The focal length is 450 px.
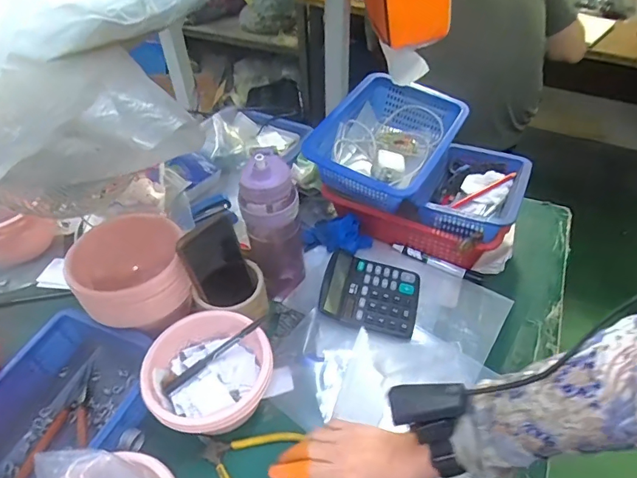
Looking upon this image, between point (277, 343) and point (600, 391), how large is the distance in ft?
1.431

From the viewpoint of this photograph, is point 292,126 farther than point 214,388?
Yes

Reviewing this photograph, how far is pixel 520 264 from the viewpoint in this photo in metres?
0.793

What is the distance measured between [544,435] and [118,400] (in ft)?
1.758

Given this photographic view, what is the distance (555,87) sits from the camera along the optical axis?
232.0cm

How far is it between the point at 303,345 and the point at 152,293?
0.715ft

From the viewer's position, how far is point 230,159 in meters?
0.912

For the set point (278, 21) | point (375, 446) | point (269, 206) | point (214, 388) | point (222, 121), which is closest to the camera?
point (375, 446)

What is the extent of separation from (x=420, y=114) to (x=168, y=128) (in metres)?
0.666

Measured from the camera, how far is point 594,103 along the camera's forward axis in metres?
2.344

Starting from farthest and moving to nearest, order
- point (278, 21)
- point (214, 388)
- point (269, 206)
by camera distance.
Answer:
point (278, 21) → point (269, 206) → point (214, 388)

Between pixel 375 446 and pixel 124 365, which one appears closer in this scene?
pixel 375 446

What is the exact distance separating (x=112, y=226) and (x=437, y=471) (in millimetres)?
513

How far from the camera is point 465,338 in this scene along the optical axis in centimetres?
66.4

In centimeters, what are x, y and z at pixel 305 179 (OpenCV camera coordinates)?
(-2.4, -11.4, 88.1)

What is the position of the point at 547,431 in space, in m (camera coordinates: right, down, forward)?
(0.188, 0.158, 0.356)

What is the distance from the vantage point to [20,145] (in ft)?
0.736

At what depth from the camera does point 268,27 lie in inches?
85.51

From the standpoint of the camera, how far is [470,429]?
38.2 cm

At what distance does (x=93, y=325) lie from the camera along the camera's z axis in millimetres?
632

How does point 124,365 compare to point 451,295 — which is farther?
point 451,295

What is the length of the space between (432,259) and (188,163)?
48.0 cm

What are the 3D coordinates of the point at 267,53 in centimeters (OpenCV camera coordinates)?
(-27.5, -100.6, 251.2)
